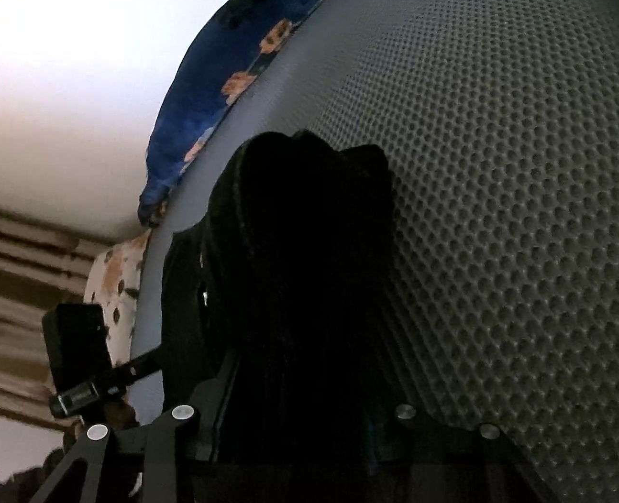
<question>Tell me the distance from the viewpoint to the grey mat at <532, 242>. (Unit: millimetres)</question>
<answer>73 millimetres</answer>
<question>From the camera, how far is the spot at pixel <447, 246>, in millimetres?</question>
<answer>98 millimetres</answer>
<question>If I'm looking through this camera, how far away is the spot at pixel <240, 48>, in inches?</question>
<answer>12.6 inches</answer>
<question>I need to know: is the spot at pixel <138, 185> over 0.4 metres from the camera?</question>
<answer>yep</answer>
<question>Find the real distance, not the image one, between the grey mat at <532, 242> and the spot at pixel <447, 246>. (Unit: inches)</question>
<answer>1.3 inches</answer>
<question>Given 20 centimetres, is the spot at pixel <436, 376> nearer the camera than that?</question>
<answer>yep</answer>
